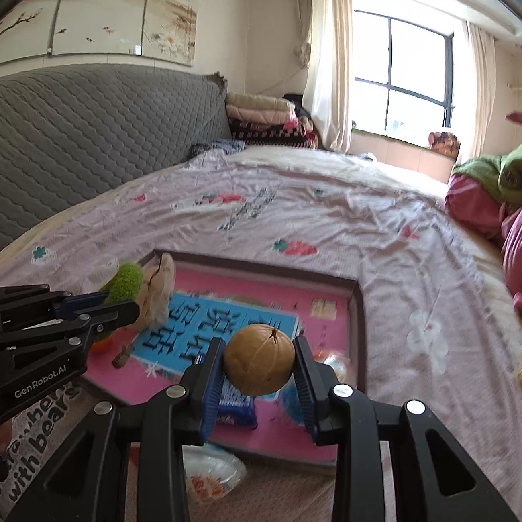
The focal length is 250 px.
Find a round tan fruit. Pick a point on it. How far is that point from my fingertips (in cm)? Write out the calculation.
Where the fingertips would meet: at (262, 349), depth ≈ 12.9 cm
Round tan fruit: at (259, 355), depth ≈ 9.8 cm
Ahead = object depth - fingertip depth = 9.8 - 12.9 = -3.1 cm
Right of the fingertips ≈ -0.2 cm
Down from the fingertips ≈ -0.6 cm
Straight-line distance = √(ahead² + right² + down²) = √((-3.1)² + (-0.2)² + (-0.6)²) = 3.2 cm
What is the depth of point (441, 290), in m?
0.325
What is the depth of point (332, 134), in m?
2.063
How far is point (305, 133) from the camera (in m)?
1.640
